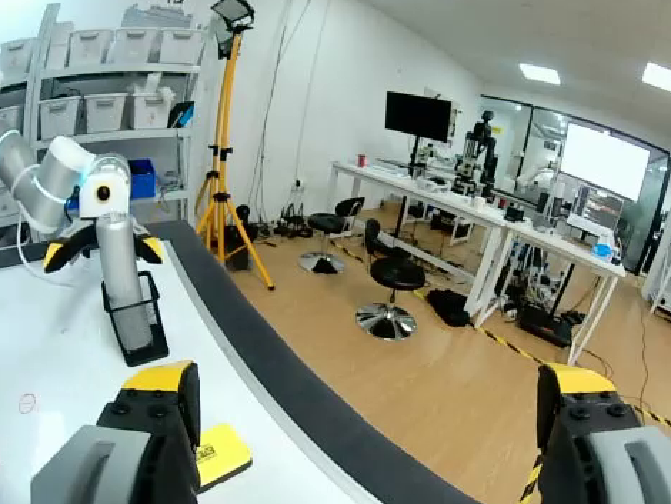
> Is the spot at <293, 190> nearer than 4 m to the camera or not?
Yes
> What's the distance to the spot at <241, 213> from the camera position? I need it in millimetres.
2157 mm
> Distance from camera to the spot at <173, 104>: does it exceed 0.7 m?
Yes
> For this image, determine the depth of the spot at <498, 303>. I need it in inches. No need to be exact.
80 in
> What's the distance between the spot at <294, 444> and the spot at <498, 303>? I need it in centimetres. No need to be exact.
219 cm
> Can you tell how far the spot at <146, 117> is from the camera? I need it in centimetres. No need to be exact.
146 cm
